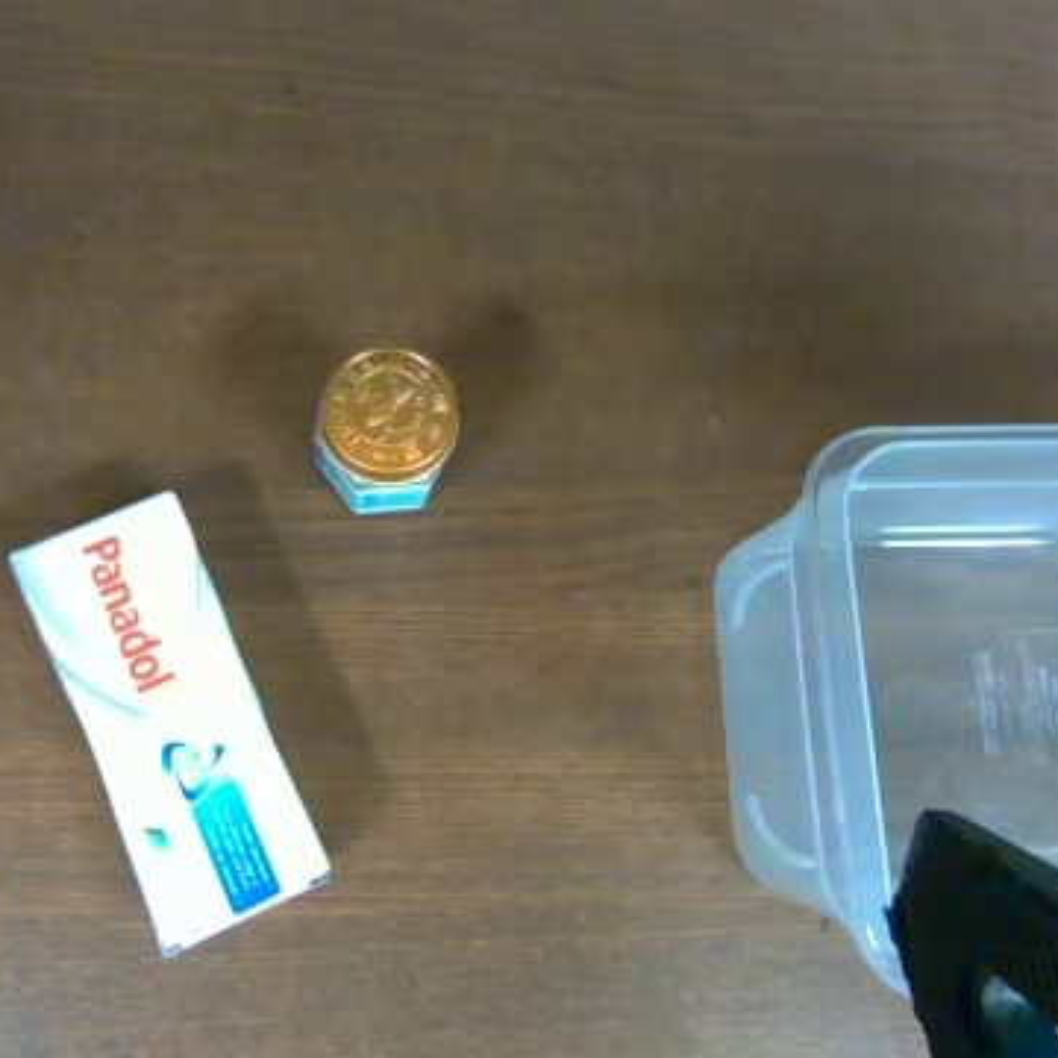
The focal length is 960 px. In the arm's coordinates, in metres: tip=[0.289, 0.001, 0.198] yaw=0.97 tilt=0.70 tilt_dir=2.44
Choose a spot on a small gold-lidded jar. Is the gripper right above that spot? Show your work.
Small gold-lidded jar: pixel (389, 401)
Where the gripper would land: (386, 796)
Gap right in the picture ≈ -0.003 m
Gap up in the picture ≈ 0.110 m
Picture right, in the arm's axes = (cos(yaw), sin(yaw)) = (cos(0.97), sin(0.97)) = (0.565, 0.825)
Picture up, in the arm's axes = (-sin(yaw), cos(yaw)) = (-0.825, 0.565)
Move = gap right * picture right + gap up * picture up = -0.003 * (0.565, 0.825) + 0.110 * (-0.825, 0.565) = (-0.092, 0.060) m
Target = tip + move = (0.289, 0.001) + (-0.092, 0.060) = (0.197, 0.061) m
Distance to move = sqrt((-0.092)^2 + 0.060^2) = 0.110 m
Lined up (within 0.02 m)? 0.110 >= 0.02, so no
